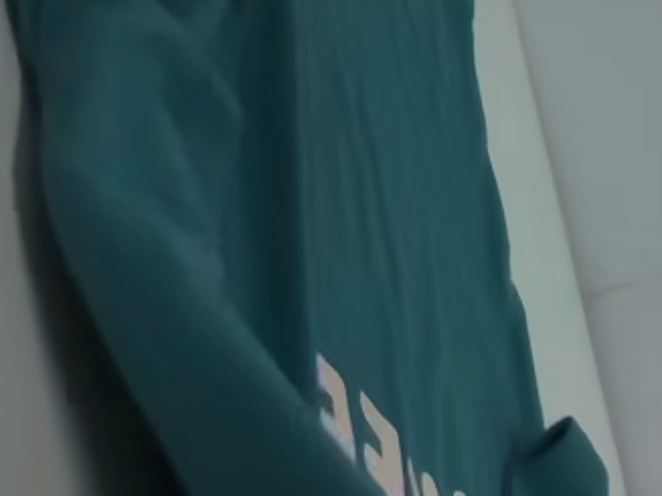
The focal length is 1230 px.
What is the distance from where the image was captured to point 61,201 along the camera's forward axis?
250 millimetres

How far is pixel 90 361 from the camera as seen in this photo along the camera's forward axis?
26.7 centimetres

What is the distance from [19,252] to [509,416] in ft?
1.364

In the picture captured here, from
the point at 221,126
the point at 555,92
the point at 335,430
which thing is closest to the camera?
the point at 221,126

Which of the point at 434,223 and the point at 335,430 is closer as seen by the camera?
the point at 335,430

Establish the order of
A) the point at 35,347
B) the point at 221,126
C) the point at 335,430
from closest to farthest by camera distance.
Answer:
the point at 35,347
the point at 221,126
the point at 335,430

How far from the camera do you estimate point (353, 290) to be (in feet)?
1.491

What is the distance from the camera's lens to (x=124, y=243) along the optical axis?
25.3cm

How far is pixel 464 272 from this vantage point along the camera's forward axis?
0.642 meters

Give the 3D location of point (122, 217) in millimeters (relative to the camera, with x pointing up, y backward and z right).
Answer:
(6, -254, -43)

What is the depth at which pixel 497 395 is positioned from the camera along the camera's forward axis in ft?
2.023

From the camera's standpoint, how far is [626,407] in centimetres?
100.0

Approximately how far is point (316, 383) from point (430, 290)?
0.208 m

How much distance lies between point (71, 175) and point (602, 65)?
0.970 metres

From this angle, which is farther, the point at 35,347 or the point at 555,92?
the point at 555,92

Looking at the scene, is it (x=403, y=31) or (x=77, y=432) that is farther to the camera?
(x=403, y=31)

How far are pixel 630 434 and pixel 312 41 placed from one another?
588 mm

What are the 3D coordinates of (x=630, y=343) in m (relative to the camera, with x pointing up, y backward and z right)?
(-0.079, -1.023, 0.247)

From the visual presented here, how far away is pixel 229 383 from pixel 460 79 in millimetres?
564

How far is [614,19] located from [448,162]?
0.551 metres

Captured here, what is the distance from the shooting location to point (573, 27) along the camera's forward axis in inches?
46.94

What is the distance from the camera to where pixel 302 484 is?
9.83 inches

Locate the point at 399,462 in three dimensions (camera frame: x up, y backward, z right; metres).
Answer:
(-0.077, -0.443, 0.025)
